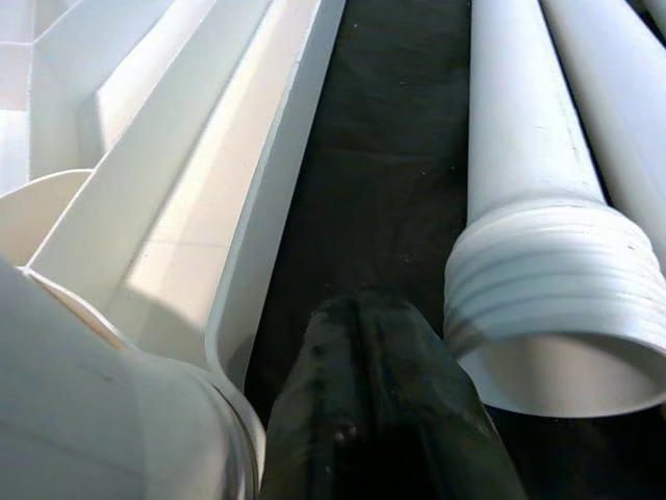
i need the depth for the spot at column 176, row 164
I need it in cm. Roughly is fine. 22
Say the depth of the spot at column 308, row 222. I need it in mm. 199
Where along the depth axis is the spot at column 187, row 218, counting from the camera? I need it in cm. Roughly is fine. 21
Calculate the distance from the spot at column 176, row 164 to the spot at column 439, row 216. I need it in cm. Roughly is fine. 14
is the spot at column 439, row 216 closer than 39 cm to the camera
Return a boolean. true
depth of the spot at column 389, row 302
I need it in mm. 68
